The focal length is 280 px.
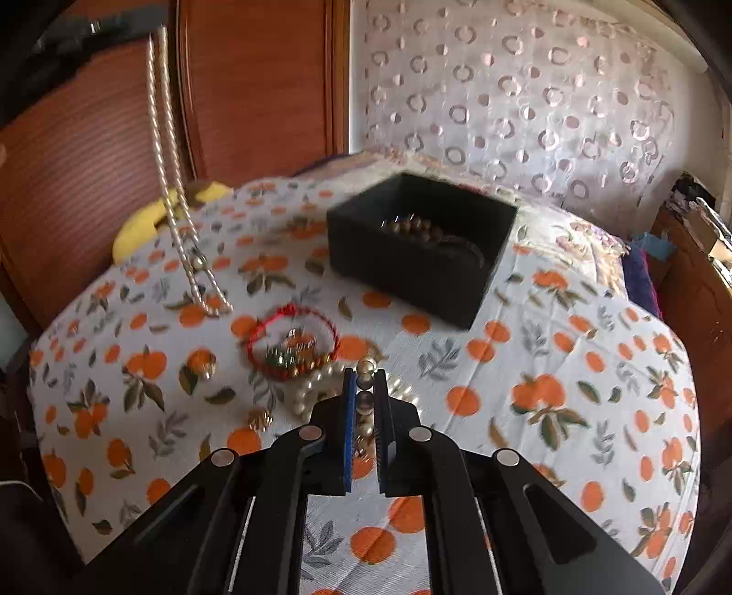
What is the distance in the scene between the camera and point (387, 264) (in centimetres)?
19.9

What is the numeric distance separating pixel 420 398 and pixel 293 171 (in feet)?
3.906

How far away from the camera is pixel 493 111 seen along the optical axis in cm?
140.0

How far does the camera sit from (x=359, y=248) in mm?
204

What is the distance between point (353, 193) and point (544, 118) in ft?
5.973

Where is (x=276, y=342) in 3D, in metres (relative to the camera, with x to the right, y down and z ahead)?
(-0.060, 0.023, 0.186)

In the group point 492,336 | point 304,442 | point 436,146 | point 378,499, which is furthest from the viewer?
point 436,146

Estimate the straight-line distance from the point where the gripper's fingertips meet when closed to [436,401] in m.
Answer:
0.053

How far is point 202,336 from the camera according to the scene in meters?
0.187

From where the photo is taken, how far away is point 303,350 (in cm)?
18.1

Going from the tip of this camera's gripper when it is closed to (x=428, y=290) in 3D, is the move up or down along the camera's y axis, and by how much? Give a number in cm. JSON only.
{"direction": "up", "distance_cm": 4.9}

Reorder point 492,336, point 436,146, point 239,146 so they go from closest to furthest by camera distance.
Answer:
point 492,336 < point 239,146 < point 436,146

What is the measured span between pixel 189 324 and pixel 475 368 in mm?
215

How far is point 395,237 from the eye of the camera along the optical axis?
0.179 m

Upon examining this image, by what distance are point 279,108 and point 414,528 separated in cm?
121.4

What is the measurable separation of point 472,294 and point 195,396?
0.190 metres

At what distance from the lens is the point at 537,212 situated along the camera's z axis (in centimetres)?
95.6

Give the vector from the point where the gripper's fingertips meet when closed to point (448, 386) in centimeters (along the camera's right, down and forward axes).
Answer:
(5.0, 1.1, 3.5)

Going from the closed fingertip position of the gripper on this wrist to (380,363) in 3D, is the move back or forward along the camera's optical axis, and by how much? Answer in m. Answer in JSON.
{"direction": "forward", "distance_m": 0.047}

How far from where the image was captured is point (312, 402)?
0.155 m

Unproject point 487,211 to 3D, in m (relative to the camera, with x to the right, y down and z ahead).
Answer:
(0.119, -0.094, 0.242)

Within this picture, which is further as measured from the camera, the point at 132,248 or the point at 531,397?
the point at 132,248

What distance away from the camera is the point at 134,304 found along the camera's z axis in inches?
8.23

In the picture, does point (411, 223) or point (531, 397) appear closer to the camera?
point (531, 397)

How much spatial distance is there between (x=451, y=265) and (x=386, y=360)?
0.072m

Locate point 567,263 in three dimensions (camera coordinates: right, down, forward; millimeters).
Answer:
(653, -146, 725)

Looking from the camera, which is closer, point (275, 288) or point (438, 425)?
point (438, 425)
